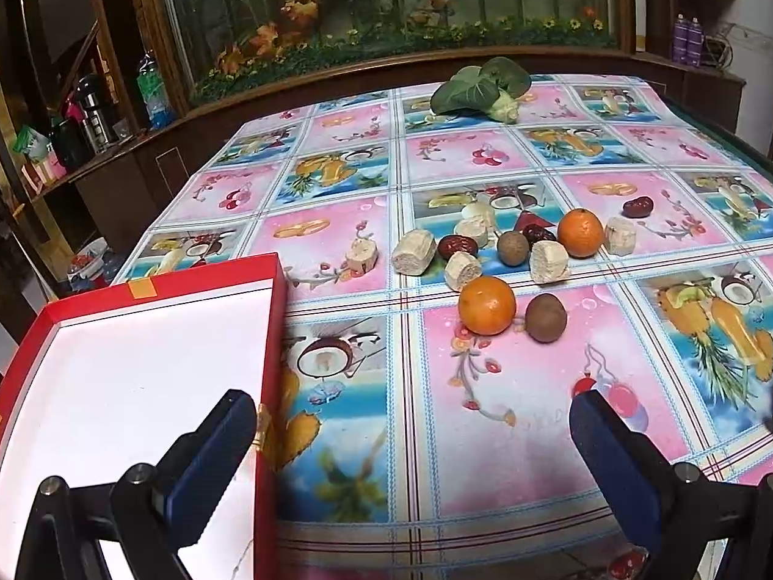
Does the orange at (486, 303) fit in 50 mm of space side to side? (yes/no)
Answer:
yes
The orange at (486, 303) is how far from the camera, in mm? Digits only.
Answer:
193
